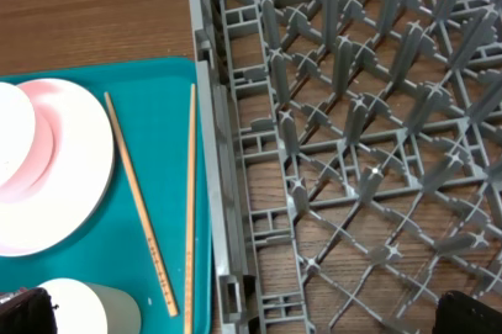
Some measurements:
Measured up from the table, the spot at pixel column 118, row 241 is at 0.0 in.
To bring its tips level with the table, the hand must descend 10.3 in.
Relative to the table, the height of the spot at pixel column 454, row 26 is 0.7 in.
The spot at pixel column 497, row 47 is 0.7 in above the table.
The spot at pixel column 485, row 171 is 0.8 in above the table.
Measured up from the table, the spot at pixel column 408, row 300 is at 0.6 in.
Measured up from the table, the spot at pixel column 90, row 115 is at 0.6 in.
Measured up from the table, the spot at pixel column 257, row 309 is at 0.6 in.
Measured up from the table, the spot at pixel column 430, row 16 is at 0.7 in.
